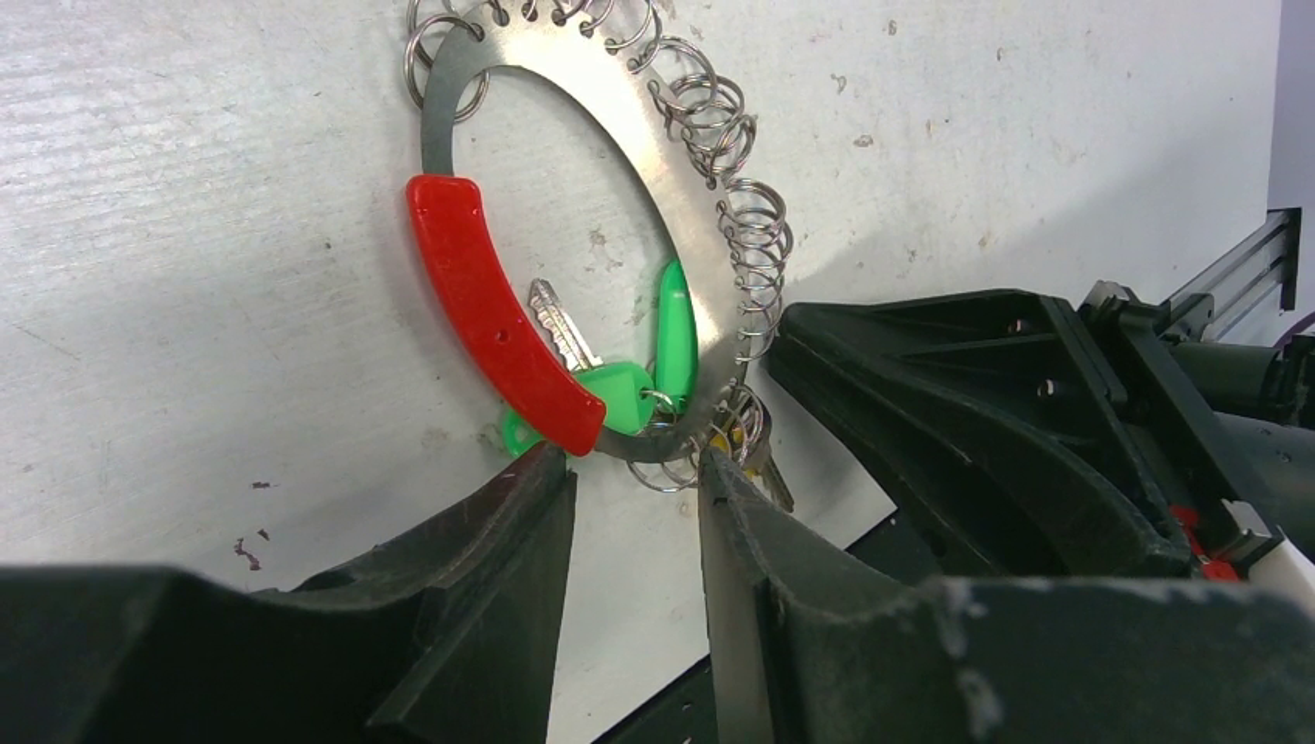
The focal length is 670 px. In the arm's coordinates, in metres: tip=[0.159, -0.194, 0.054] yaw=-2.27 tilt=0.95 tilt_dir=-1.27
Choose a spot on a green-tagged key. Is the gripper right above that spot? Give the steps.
Green-tagged key: at (617, 380)
Spot straight below the gripper: (556, 430)
Error right in the picture ≈ 0.023 m
Error up in the picture ≈ 0.011 m
Picture right, in the arm's axes = (cos(yaw), sin(yaw)) = (cos(-2.27), sin(-2.27)) = (-0.644, -0.765)
Picture up, in the arm's axes = (-sin(yaw), cos(yaw)) = (0.765, -0.644)
Move = error right · picture right + error up · picture up = 0.023 · (-0.644, -0.765) + 0.011 · (0.765, -0.644) = (-0.006, -0.025) m
Goal = tip + move = (0.159, -0.194) + (-0.006, -0.025) = (0.153, -0.219) m
Distance to move = √((-0.006)² + (-0.025)²) = 0.026 m
Lined up (within 0.02 m)? 0.026 ≥ 0.02, so no
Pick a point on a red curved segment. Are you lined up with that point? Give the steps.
Red curved segment: at (554, 403)
Spot straight below the gripper: (556, 430)
Error right in the picture ≈ 0.000 m
Error up in the picture ≈ 0.008 m
Picture right, in the arm's axes = (cos(yaw), sin(yaw)) = (cos(-2.27), sin(-2.27)) = (-0.644, -0.765)
Picture up, in the arm's axes = (-sin(yaw), cos(yaw)) = (0.765, -0.644)
Move = error right · picture right + error up · picture up = 0.000 · (-0.644, -0.765) + 0.008 · (0.765, -0.644) = (0.006, -0.005) m
Goal = tip + move = (0.159, -0.194) + (0.006, -0.005) = (0.165, -0.199) m
Distance to move = √(0.006² + (-0.005)²) = 0.008 m
Lined up (within 0.02 m)? 0.008 < 0.02, so yes
